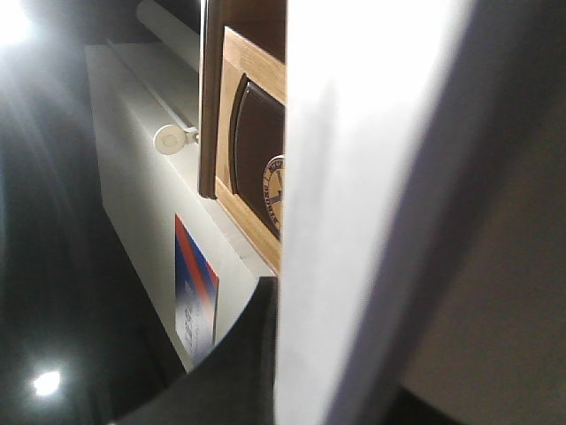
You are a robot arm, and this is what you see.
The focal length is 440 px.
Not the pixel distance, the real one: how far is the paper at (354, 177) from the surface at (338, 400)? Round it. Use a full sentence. The vector from the paper at (354, 177) to the surface at (338, 400) has a length of 0.03 m.
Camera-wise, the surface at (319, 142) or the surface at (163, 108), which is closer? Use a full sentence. The surface at (319, 142) and the surface at (163, 108) differ in depth, and the closer of them is the surface at (319, 142).
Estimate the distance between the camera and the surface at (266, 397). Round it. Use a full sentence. The depth of the surface at (266, 397) is 0.06 m.
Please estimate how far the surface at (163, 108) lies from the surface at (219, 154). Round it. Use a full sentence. From the surface at (163, 108) to the surface at (219, 154) it is 0.76 m.
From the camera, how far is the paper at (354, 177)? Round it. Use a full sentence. From the lens, the paper at (354, 177) is about 0.05 m away.
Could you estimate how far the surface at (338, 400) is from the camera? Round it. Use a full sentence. Along the camera's viewing axis, the surface at (338, 400) is 0.06 m out.
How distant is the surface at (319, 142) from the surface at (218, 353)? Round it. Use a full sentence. From the surface at (218, 353) to the surface at (319, 142) it is 0.04 m.
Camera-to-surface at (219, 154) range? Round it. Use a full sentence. The distance from the camera to the surface at (219, 154) comes out to 1.05 m.
